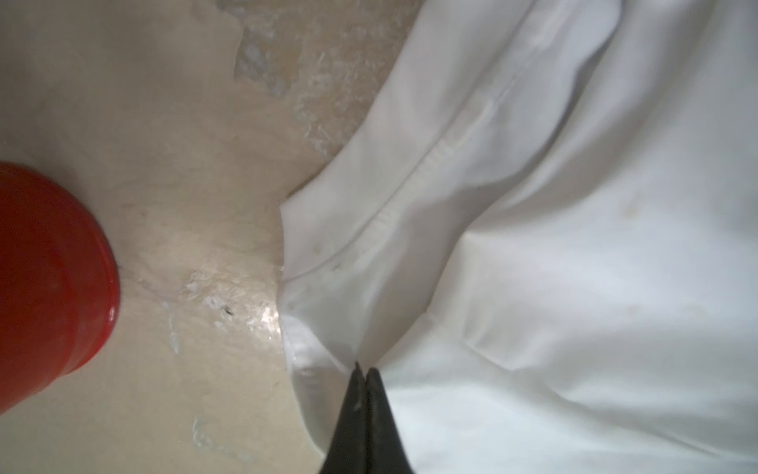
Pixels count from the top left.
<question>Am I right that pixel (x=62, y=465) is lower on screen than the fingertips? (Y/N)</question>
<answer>Y</answer>
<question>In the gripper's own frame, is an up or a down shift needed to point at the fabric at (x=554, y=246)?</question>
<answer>up</answer>
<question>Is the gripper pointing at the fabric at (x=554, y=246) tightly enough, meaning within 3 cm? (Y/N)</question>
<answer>N</answer>
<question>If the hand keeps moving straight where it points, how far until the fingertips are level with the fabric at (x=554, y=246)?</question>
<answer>1.2 cm</answer>
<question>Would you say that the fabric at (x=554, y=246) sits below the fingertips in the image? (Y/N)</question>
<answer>N</answer>
